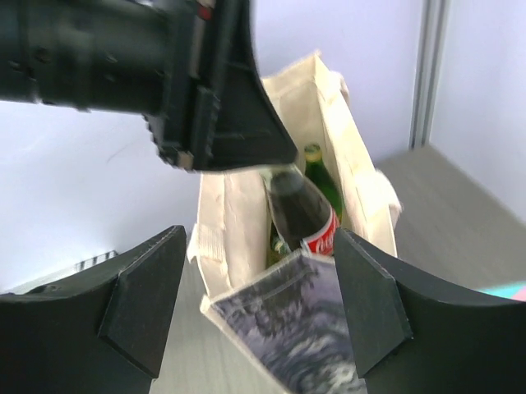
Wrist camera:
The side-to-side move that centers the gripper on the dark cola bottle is four centimetres to the right.
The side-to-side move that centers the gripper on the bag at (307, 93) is seven centimetres to the right.
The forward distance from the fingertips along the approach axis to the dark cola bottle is eight centimetres.
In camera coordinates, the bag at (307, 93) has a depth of forty-seven centimetres.
